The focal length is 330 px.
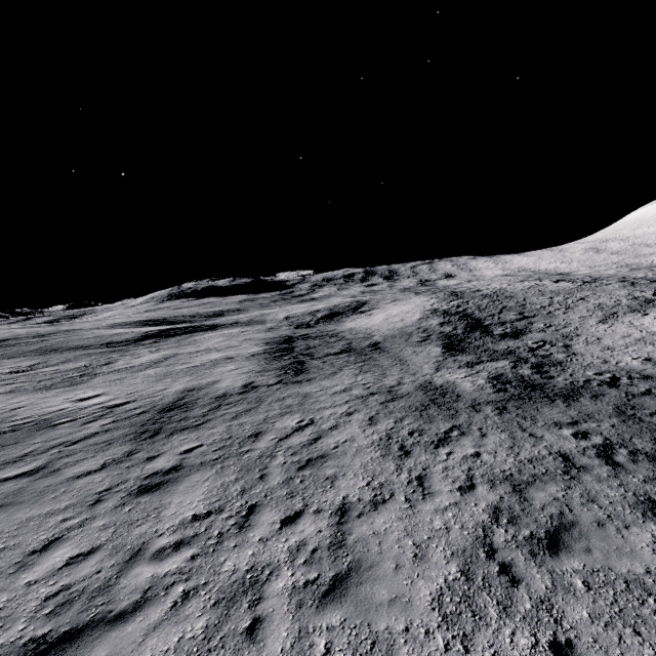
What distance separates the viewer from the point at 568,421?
433 inches

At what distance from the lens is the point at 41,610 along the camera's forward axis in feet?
17.5

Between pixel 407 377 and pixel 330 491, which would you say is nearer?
pixel 330 491

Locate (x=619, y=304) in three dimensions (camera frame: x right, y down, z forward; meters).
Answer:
(28.92, -2.29, 32.53)

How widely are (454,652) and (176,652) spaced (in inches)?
149

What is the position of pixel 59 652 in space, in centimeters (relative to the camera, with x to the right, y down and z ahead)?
(-380, 460, 465)

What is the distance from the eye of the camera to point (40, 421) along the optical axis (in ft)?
48.1

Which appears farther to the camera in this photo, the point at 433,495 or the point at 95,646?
the point at 433,495

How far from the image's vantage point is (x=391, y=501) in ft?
24.4

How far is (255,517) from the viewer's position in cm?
727

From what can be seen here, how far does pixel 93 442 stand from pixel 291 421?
723 cm

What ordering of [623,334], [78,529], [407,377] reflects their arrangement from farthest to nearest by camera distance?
[623,334]
[407,377]
[78,529]

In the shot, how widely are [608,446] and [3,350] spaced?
5023cm

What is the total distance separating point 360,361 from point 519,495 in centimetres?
1462

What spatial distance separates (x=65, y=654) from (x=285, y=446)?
21.0 ft

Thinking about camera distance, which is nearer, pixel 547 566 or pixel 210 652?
pixel 210 652

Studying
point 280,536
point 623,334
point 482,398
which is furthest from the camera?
point 623,334

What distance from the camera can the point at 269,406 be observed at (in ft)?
47.2

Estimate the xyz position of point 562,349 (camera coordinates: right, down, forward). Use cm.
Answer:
(1569, 141, 2197)

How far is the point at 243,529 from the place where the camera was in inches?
272

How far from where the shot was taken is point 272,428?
12.0m

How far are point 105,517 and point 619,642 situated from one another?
9651mm

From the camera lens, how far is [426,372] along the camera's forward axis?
1852 centimetres
